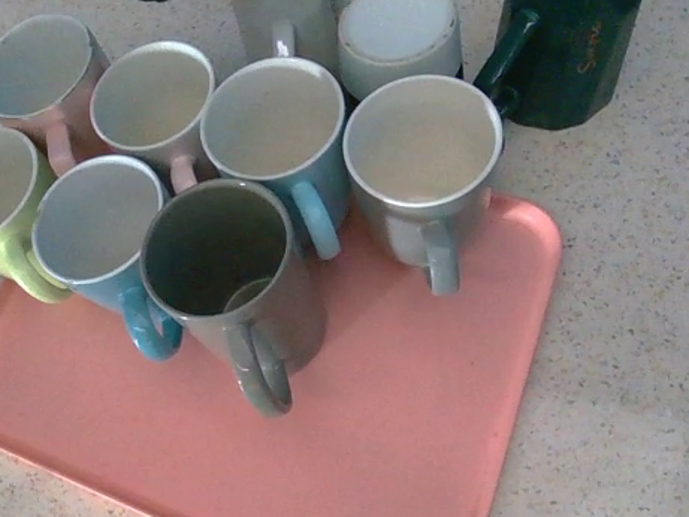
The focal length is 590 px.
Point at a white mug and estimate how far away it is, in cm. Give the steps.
Position in the image: (398, 30)
Endpoints: (339, 46), (458, 21)
Span in pixels = sqrt((458 - 339)**2 + (46 - 21)**2) = 122 px
Actual span ~ 6.7 cm
Depth = focal length * actual span / span in pixels = 590 * 6.7 / 122 = 32.4 cm
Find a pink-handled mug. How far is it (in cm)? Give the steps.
Position in the image: (42, 70)
Endpoints: (20, 130), (101, 48)
Span in pixels = sqrt((101 - 20)**2 + (130 - 48)**2) = 115 px
Actual span ~ 7.3 cm
Depth = focal length * actual span / span in pixels = 590 * 7.3 / 115 = 37.5 cm
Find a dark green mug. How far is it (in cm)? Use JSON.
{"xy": [550, 72], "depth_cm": 35.8}
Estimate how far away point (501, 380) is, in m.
0.35
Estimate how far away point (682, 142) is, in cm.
37.8
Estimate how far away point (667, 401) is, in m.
0.33
